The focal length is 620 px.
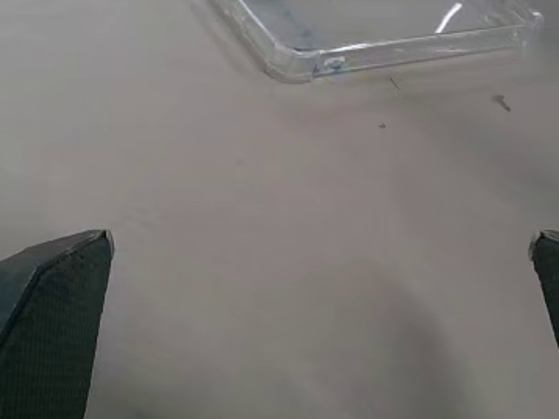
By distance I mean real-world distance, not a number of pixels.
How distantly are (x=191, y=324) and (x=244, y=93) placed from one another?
85mm

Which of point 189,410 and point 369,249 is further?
point 369,249

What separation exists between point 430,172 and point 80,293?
0.395ft

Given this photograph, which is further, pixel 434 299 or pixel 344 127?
pixel 344 127

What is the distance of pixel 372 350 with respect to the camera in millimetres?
129

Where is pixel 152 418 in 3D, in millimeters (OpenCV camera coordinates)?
(-23, 38, 109)

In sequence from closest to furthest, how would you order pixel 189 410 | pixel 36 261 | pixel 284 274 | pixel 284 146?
pixel 36 261 < pixel 189 410 < pixel 284 274 < pixel 284 146

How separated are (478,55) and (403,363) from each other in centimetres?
14.1

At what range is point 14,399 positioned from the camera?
64 mm

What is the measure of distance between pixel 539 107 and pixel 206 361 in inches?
5.91

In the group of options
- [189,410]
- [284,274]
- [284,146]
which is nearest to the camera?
[189,410]

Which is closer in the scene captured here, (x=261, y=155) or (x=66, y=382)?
(x=66, y=382)

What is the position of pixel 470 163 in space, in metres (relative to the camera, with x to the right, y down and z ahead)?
(0.057, -0.014, 0.185)

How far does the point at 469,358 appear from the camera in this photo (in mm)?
131

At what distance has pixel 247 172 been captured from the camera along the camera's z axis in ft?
0.530

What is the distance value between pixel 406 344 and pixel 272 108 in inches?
3.32

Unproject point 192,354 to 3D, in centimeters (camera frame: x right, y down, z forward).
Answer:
(-1.7, 2.9, 12.0)

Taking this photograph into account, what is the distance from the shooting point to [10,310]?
2.63 inches

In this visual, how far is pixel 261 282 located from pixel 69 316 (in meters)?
0.061

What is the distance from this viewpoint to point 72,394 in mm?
79

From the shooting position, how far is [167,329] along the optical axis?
12.3 cm

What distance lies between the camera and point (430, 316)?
137 mm

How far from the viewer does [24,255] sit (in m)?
0.080
